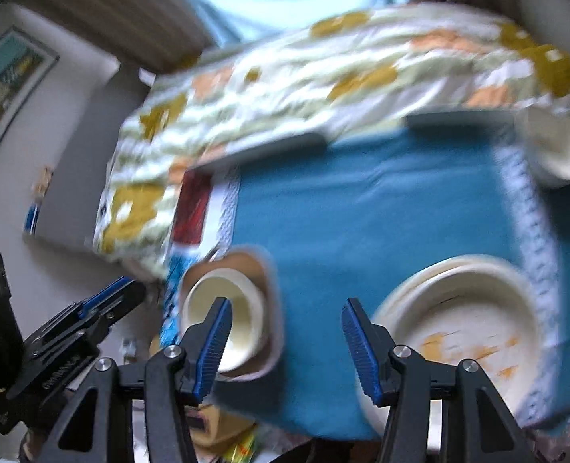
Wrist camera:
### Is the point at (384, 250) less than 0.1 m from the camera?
No

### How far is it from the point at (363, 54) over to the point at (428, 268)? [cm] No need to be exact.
Approx. 76 cm

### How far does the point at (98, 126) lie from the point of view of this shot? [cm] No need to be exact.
Approx. 89 cm

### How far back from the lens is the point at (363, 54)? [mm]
Approx. 623 mm

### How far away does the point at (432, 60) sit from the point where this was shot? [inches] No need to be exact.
Approx. 17 in

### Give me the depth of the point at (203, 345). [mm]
Approx. 80 mm

